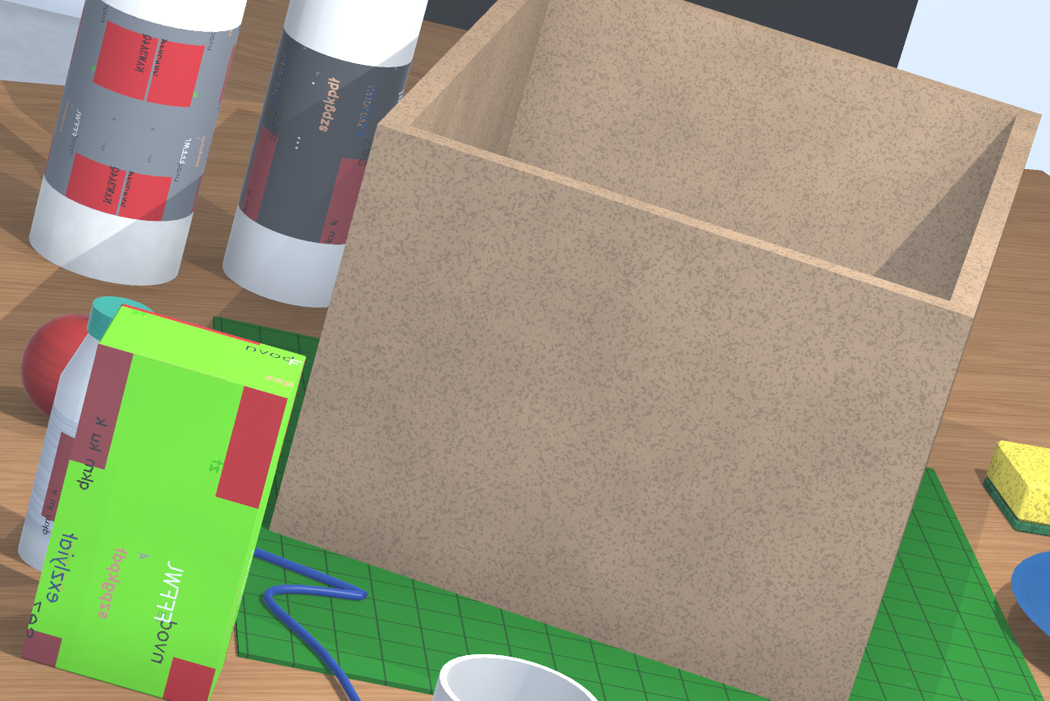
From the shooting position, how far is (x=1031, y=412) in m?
2.48

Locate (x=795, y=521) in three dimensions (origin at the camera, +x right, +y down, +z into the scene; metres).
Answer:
(0.131, 0.083, 1.946)

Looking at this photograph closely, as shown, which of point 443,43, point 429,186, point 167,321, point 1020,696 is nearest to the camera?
point 167,321

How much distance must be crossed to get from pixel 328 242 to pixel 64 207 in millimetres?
154

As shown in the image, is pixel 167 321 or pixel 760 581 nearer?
pixel 167 321

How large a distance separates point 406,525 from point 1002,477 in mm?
466

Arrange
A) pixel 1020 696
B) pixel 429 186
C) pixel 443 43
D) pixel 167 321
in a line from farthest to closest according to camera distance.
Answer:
pixel 443 43 → pixel 1020 696 → pixel 429 186 → pixel 167 321

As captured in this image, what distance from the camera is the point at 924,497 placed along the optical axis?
2.29m

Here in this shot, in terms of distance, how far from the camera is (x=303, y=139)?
2279mm

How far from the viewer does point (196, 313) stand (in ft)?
7.41

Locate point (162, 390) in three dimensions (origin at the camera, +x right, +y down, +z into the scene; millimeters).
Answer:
(-159, 17, 1756)

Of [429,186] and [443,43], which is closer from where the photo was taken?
[429,186]

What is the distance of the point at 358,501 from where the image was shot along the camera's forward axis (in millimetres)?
1989

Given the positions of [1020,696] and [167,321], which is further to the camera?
[1020,696]

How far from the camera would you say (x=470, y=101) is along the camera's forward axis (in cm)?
211.6

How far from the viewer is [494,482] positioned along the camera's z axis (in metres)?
1.97

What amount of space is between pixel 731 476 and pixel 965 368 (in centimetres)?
61.0

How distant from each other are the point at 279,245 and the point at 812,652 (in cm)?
48.6

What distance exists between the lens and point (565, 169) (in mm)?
2324

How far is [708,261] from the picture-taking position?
191.5cm

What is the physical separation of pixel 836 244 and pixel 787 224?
0.03 m

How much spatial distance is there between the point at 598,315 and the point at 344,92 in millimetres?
383

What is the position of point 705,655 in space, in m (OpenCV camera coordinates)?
(0.089, 0.150, 1.976)
